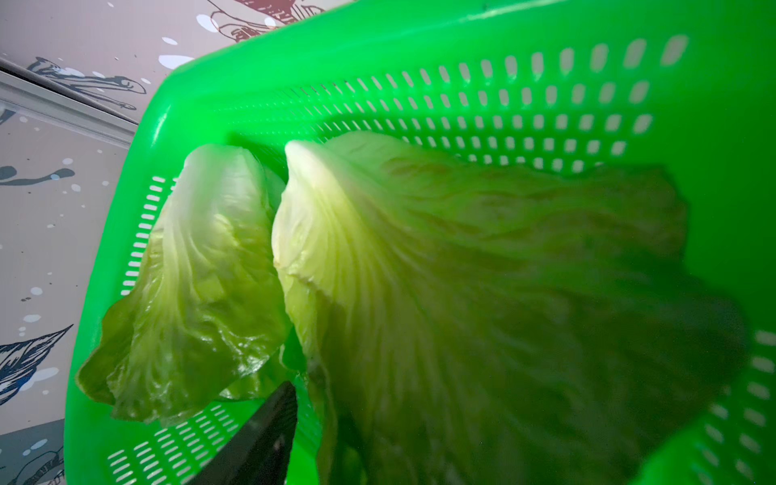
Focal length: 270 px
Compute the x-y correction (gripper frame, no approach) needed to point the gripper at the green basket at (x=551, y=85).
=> Right: 4.7 centimeters, up: 9.0 centimeters
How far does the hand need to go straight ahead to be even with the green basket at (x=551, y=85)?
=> ~2.8 centimeters
